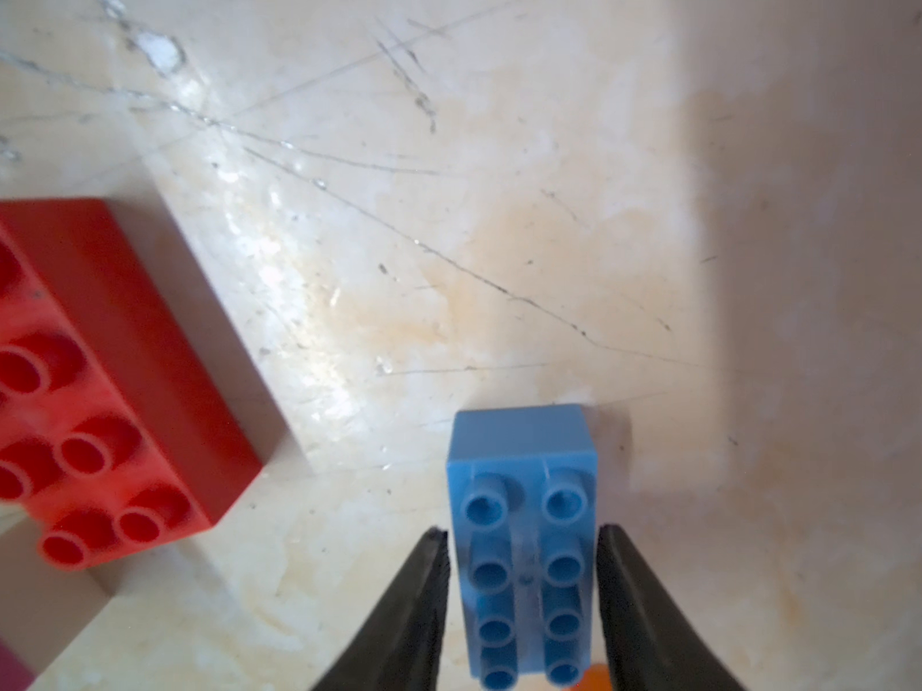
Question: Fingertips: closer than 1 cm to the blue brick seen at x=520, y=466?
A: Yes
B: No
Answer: B

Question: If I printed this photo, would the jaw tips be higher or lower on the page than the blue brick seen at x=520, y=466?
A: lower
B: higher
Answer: A

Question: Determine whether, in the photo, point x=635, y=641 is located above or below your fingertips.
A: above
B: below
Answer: B

